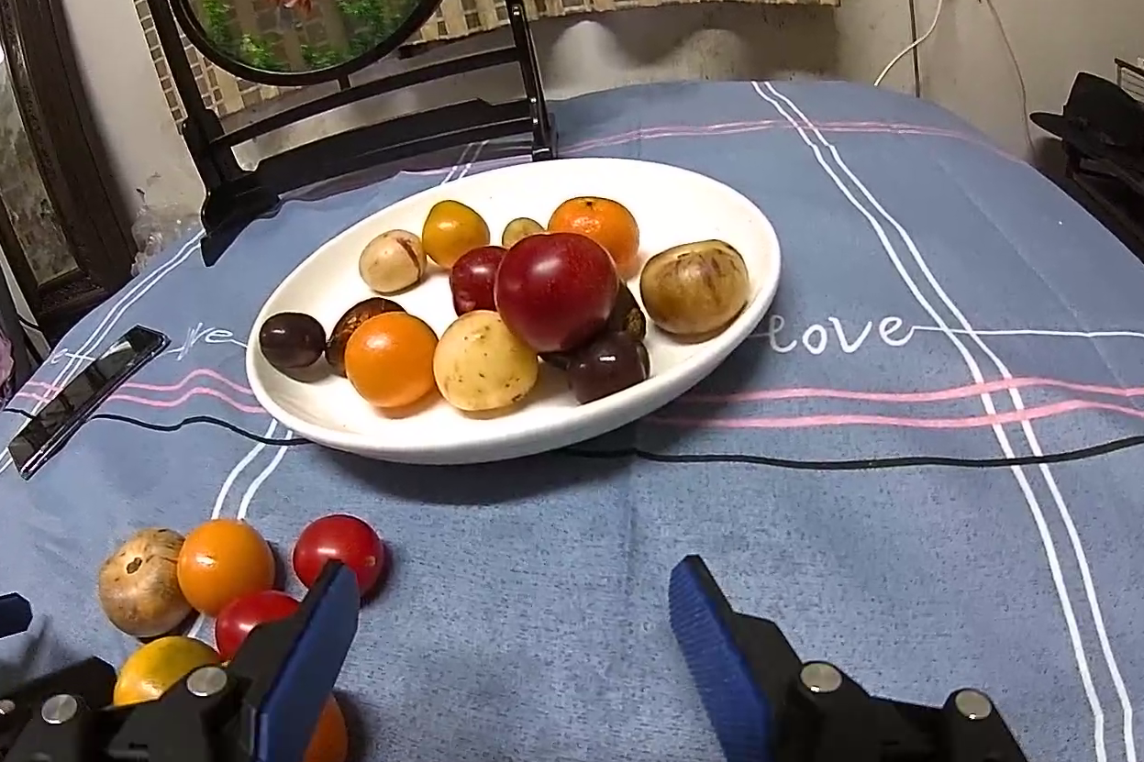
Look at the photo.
**What distance is the large red plum from the camera at? A rough figure will do.**
around 17 centimeters

**Hey, how wide's the large red plum? A rough figure will do.**
around 4 centimeters

**Checking: how far is the white oval plate at pixel (x=737, y=210) from the large red plum at pixel (x=558, y=290)? A rough figure will do.**
around 14 centimeters

